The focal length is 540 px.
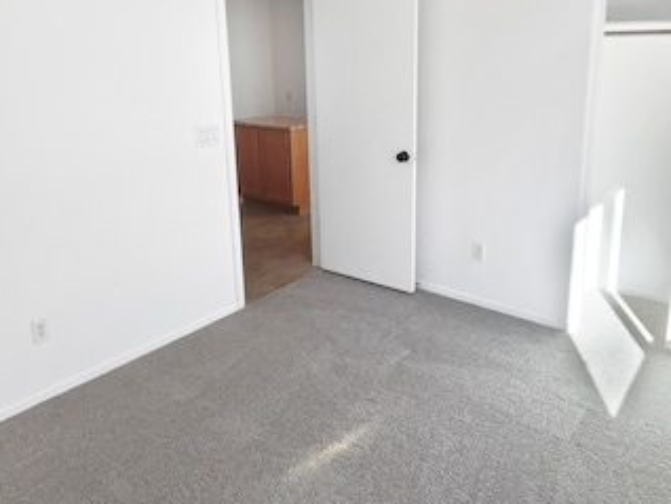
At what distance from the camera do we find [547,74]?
262 cm

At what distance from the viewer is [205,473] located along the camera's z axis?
213 centimetres

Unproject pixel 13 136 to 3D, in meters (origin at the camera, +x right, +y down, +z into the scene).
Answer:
(-1.32, -0.49, 2.21)

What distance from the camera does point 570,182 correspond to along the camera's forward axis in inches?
107

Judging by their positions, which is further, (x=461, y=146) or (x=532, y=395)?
(x=461, y=146)

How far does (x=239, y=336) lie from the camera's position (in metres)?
3.06

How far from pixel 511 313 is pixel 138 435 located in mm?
2049

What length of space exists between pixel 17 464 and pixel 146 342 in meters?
0.82

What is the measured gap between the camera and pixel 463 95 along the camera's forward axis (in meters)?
2.95

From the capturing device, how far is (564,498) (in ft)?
6.41

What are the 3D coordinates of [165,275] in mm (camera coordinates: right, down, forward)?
(-896, 99, 2933)

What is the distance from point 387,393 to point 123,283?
1.39m

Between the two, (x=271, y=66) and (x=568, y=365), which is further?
(x=271, y=66)

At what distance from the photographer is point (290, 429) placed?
2339mm

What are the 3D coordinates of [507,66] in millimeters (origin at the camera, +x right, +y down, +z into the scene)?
(914, -996, 2736)

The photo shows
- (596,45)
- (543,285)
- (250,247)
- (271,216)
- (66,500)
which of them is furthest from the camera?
(271,216)

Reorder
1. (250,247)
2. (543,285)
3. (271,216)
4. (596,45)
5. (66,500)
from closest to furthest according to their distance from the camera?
(66,500) < (596,45) < (543,285) < (250,247) < (271,216)

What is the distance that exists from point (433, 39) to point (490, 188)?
917mm

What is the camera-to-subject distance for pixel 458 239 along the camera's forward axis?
326 centimetres

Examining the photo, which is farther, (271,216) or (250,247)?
(271,216)

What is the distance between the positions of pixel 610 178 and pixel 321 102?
1876 mm

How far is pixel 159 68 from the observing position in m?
2.61

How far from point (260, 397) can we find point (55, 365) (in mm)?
955
